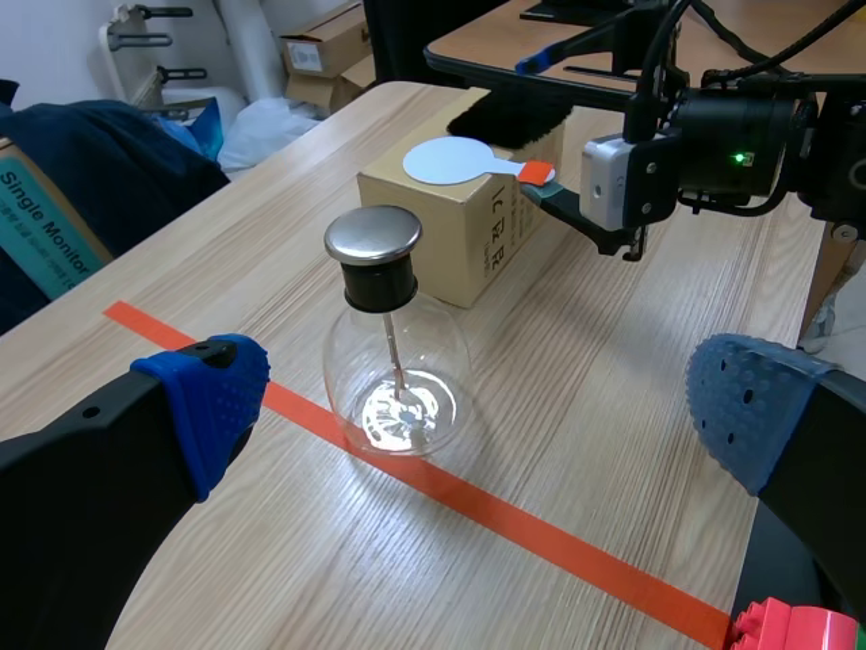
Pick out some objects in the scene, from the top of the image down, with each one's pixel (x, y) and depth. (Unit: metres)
- brown cardboard box: [328, 46], 1.974 m
- brown cardboard box: [330, 95], 2.061 m
- black fuzzy object: [514, 118], 0.420 m
- white plastic bag: [261, 129], 2.043 m
- orange tape strip: [533, 172], 0.378 m
- dark blue cloth: [127, 178], 0.564 m
- brown cardboard box: [472, 229], 0.388 m
- monitor cardboard box: [42, 233], 0.526 m
- orange tape strip: [688, 615], 0.271 m

